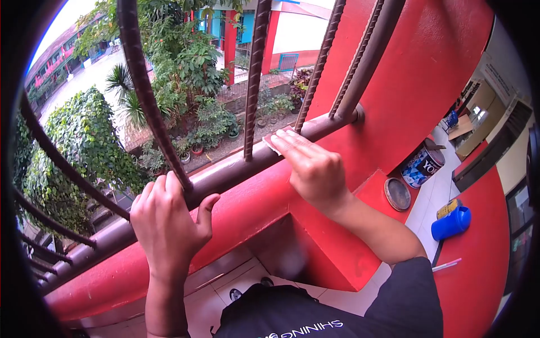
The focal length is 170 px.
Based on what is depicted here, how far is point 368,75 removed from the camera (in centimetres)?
26.1

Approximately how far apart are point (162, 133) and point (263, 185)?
242mm

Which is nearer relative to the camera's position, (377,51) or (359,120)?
(377,51)

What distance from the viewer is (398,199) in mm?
362

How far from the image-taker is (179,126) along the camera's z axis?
4.939m

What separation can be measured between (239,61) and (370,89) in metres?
5.158

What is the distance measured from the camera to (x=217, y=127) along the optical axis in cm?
475.4

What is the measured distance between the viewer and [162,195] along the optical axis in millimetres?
176

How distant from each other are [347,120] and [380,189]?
0.198m

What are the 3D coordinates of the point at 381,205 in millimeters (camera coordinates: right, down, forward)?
(268, 97, 375)

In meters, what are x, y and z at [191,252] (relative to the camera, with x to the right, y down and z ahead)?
(-0.110, 0.109, 0.184)

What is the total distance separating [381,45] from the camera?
0.676 feet

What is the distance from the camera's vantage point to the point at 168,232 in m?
0.167

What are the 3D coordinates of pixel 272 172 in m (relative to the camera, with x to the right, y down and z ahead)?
(-0.007, 0.010, 0.367)

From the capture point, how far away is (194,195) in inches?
8.47

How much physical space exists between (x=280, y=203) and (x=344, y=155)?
0.302 meters

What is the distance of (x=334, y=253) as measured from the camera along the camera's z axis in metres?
0.287

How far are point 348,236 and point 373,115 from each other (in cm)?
29.5

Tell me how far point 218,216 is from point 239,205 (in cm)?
4.6
